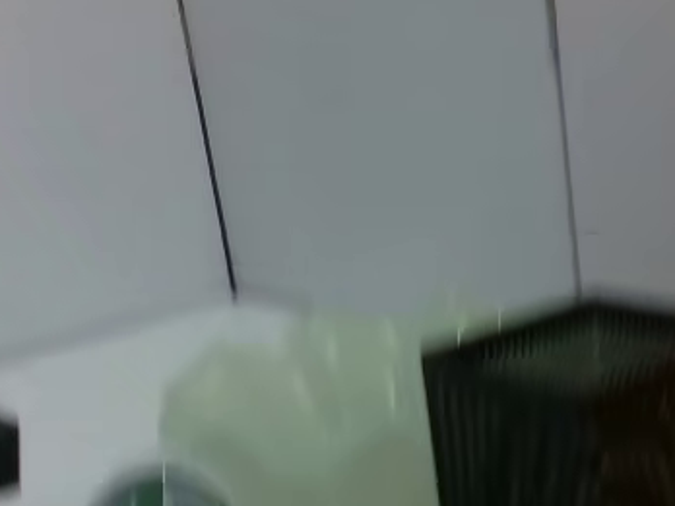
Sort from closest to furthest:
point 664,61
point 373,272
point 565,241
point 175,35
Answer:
point 664,61, point 565,241, point 373,272, point 175,35

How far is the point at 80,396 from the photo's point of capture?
760 mm

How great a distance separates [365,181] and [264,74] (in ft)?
0.420

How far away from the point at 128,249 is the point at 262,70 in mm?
183

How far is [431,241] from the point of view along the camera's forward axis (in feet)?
2.452

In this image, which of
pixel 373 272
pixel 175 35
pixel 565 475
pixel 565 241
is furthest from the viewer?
pixel 175 35

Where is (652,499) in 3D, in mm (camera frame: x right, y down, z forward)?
(84, 66, 309)

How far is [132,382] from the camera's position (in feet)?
2.537

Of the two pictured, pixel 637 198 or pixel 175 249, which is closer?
pixel 637 198

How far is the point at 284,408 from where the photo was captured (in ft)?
1.880

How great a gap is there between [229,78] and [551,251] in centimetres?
34.2

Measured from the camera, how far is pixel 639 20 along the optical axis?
1.872ft

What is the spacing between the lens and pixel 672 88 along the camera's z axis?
565mm

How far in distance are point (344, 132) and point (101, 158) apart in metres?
0.217

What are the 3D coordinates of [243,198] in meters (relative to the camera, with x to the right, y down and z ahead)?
(-0.075, -0.043, 0.938)

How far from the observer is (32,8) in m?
0.868

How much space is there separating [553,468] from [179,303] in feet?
2.216

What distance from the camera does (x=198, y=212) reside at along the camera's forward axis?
962 millimetres

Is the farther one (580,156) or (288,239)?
(288,239)

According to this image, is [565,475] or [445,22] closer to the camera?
[565,475]

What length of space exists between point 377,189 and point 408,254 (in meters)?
0.049

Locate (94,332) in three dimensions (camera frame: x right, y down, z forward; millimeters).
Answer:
(-190, 62, 919)

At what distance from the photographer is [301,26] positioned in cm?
80.7
